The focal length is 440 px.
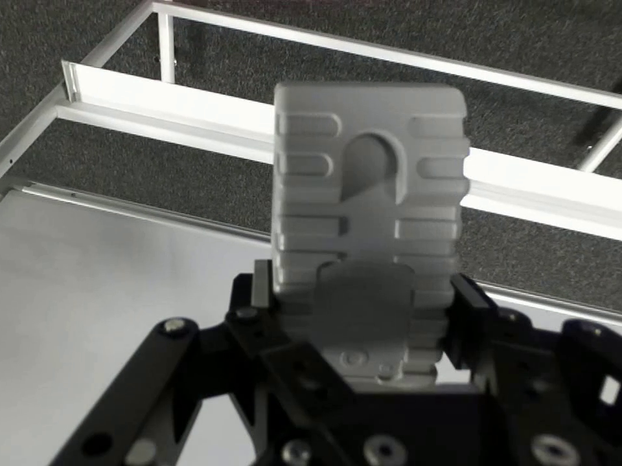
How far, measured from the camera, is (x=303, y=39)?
1.07 meters

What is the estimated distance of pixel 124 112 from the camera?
71.5cm

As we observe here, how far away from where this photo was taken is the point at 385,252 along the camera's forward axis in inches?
5.50

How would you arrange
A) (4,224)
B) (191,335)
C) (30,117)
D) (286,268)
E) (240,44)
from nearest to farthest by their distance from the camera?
(191,335) < (286,268) < (4,224) < (30,117) < (240,44)

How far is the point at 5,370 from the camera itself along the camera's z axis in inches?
16.40

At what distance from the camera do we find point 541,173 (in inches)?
28.58

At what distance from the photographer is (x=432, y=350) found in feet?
0.49

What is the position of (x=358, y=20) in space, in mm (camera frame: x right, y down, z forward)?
(127, -584, 1235)

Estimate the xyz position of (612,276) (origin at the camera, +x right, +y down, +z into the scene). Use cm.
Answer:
(115.8, 17.0, 185.6)

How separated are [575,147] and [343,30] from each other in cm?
80.9

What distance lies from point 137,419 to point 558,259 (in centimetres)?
199.2

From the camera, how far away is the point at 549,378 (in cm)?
9.7

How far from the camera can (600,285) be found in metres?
1.90

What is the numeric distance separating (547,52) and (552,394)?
1403 mm

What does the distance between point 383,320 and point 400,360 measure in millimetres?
16

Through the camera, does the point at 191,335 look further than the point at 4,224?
No

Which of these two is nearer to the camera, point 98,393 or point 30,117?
point 98,393

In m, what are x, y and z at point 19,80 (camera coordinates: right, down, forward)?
(-1.031, -0.541, 1.467)

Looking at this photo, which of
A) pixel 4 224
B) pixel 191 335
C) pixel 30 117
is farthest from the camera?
pixel 30 117

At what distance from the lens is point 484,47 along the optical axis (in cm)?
126.4

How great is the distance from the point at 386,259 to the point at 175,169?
5.458 ft

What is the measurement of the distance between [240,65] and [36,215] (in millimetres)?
971

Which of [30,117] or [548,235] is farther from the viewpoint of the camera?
[548,235]
